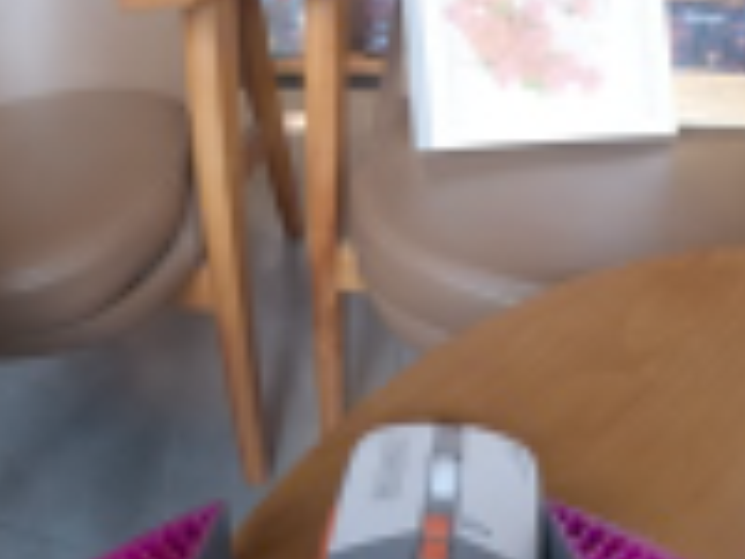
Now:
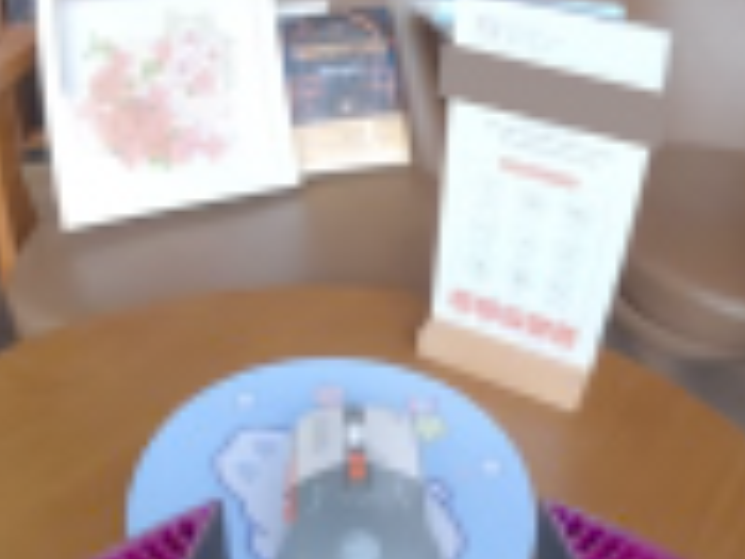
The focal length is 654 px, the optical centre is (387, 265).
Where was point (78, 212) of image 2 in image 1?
[443, 130]
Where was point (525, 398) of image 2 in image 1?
out of view
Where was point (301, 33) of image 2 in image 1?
out of view
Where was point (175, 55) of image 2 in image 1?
out of view
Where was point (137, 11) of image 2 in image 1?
out of view
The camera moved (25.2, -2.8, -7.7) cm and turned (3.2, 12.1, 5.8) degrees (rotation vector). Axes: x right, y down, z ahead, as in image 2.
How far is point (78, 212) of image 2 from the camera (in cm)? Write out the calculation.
Same point in image 1: (443, 130)
Lens distortion: too large to triangulate
Estimated depth ≈ 65.2 cm
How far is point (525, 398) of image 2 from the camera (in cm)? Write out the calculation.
Same point in image 1: out of view, so can't triangulate
Estimated depth ≈ 36.9 cm
